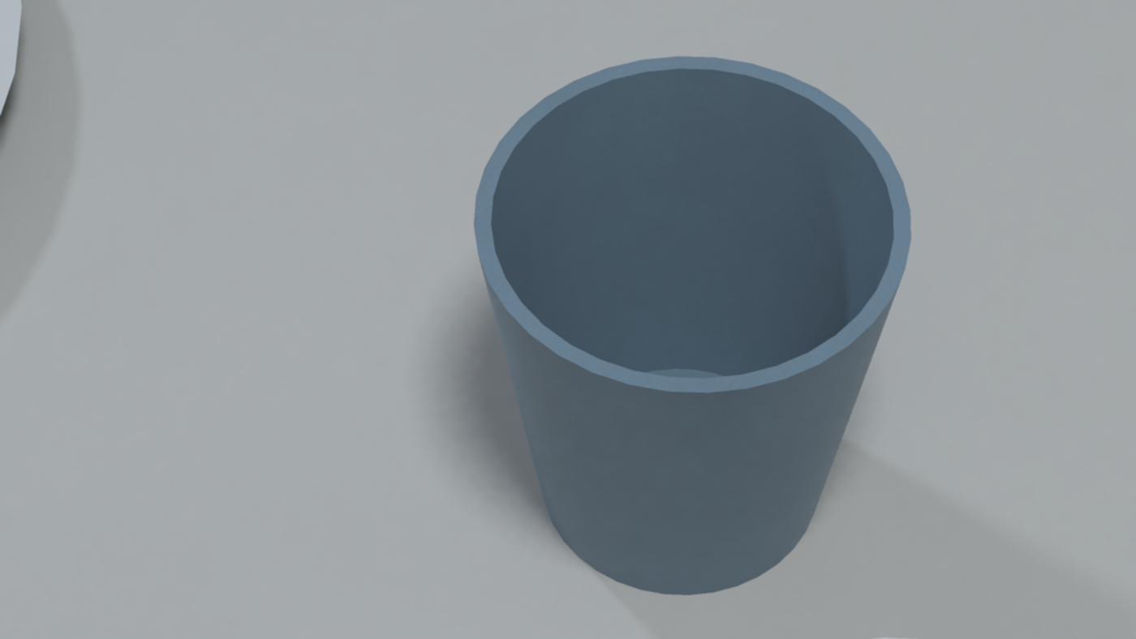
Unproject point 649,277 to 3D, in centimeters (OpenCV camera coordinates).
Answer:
(1.5, -0.8, 63.9)

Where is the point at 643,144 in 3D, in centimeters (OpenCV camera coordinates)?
(1.4, -3.2, 61.6)

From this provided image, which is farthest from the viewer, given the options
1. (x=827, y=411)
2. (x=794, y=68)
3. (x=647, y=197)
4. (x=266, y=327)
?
(x=794, y=68)

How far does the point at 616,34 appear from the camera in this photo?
0.716 meters

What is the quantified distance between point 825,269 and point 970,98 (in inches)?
3.99

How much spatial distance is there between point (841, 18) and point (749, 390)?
17.7 centimetres

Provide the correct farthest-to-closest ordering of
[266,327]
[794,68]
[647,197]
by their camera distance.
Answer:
[794,68]
[266,327]
[647,197]

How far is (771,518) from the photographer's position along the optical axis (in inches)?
24.02

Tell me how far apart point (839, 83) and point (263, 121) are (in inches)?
4.75

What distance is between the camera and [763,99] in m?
0.606

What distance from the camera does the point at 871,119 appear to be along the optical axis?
0.701 metres

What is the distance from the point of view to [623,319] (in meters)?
0.644

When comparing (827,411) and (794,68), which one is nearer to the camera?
(827,411)

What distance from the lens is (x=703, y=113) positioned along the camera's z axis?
2.006 feet

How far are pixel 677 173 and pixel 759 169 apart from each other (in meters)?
0.016

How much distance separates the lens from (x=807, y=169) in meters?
0.610

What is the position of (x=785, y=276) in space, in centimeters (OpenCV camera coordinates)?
(4.1, -0.8, 62.9)

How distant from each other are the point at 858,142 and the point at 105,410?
0.161 m

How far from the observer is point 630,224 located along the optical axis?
0.628 metres

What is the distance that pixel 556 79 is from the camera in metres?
0.708

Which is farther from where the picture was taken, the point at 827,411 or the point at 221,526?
the point at 221,526

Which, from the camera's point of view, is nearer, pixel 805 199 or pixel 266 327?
pixel 805 199

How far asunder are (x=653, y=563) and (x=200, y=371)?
0.103 m
